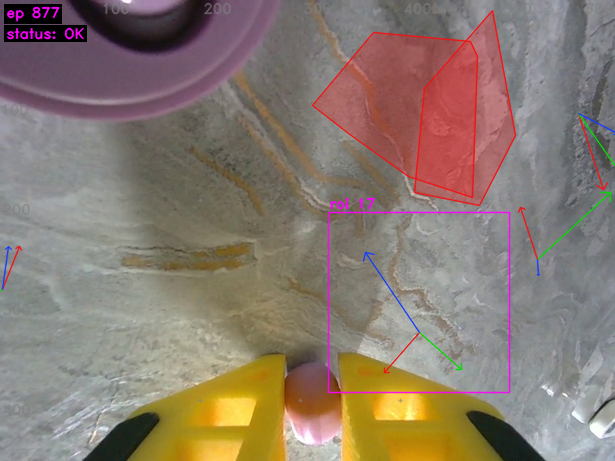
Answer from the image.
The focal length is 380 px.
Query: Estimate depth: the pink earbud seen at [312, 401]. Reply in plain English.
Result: The range from the camera to the pink earbud seen at [312, 401] is 88 mm.
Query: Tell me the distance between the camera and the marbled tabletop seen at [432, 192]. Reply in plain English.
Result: The picture puts the marbled tabletop seen at [432, 192] at a depth of 90 mm.
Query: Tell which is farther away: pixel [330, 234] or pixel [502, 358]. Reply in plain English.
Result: When pixel [330, 234] and pixel [502, 358] are compared by camera distance, the farther is pixel [502, 358].
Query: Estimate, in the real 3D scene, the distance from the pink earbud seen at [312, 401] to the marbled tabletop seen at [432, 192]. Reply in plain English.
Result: A string stretched from the pink earbud seen at [312, 401] to the marbled tabletop seen at [432, 192] would measure 57 mm.
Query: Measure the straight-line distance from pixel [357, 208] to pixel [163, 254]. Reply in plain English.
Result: A string stretched from pixel [357, 208] to pixel [163, 254] would measure 41 mm.
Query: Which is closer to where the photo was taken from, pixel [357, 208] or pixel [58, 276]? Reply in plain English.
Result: Comparing how far pixel [357, 208] and pixel [58, 276] are from the camera, the nearer is pixel [58, 276].
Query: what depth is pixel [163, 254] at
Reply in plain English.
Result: The distance from the camera to pixel [163, 254] is 67 mm.
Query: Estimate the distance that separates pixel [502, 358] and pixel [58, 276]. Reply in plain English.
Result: Taking depth into account, pixel [502, 358] and pixel [58, 276] are 156 mm apart.
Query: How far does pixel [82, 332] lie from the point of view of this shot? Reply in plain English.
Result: Looking through the camera, pixel [82, 332] is about 67 mm away.
